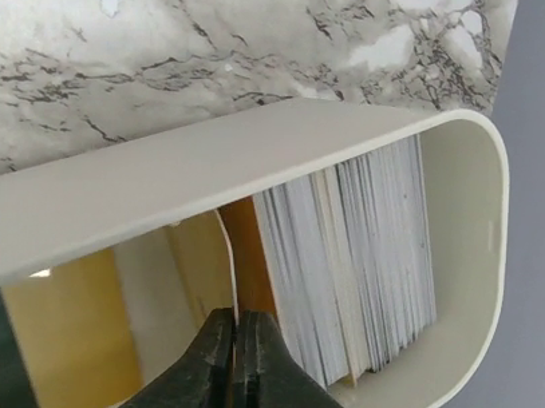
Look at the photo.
Prompt: In this picture, how far from the camera is the tray at (98, 212), in millimeters? Leave out the unit.
Response: 128

Prompt: How far from the camera would you say the spot at pixel (379, 339) is, in millimeters? Leave out the unit.
Response: 205

Prompt: How much distance lies between the card at (226, 258) and the tray at (98, 212), point to point, in millimeters? Leave out the unit.
Response: 60

